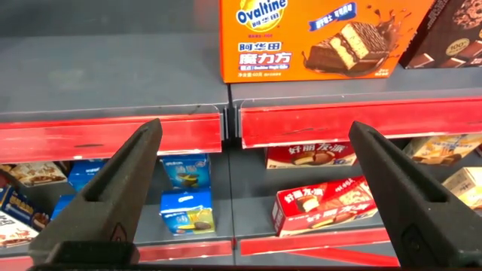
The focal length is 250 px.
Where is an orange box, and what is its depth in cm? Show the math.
Pixel: (306, 40)
Edge pixels: (221, 41), (410, 41)
Apparent size = 410 - 221 = 189 px
Real size ≈ 17.2 cm
Distance from the camera = focal length · real size / apparent size = 250 · 17.2 / 189 = 22.8 cm
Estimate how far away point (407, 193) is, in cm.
8.1
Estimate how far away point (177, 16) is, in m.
0.333
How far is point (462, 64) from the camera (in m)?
0.258
